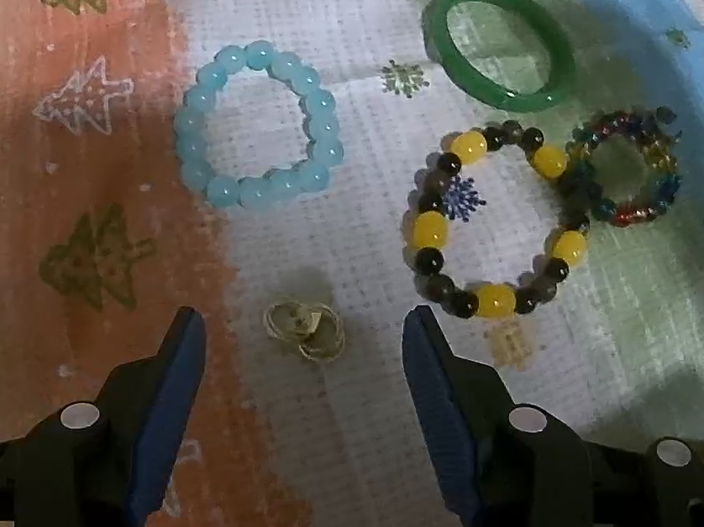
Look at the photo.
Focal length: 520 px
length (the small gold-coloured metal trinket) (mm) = 25
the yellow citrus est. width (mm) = not in the image
